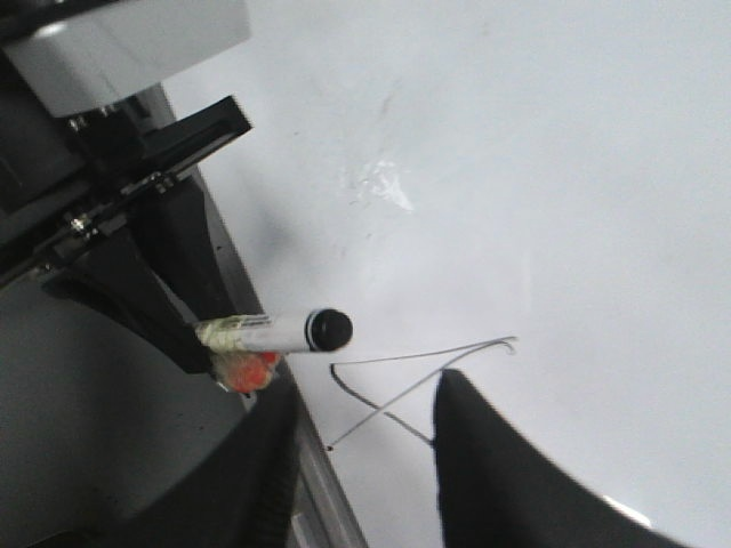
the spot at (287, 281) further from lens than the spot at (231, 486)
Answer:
Yes.
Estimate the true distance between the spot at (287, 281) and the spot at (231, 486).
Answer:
11.4 inches.
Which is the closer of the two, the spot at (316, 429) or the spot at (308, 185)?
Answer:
The spot at (316, 429).
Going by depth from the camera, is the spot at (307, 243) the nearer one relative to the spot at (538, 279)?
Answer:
No.
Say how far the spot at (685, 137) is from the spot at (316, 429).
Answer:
9.7 inches.
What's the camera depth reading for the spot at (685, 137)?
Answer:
10.3 inches.
